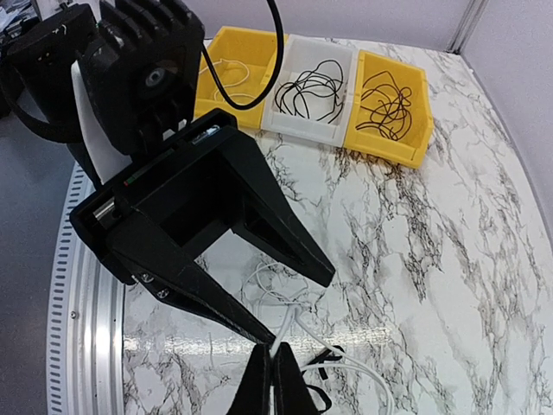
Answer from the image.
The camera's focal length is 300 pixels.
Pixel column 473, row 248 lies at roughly thirty-seven centimetres from the camera.
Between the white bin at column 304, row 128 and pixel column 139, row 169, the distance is thirty-one centimetres.
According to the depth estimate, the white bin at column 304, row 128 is forty-one centimetres from the camera.
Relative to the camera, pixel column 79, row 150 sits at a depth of sixteen centimetres.
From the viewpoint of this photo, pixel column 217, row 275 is thirty-five centimetres away.
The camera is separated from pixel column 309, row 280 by thirty-five centimetres.
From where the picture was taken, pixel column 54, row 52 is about eleven centimetres away.
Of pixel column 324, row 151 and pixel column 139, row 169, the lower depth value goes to pixel column 139, row 169.
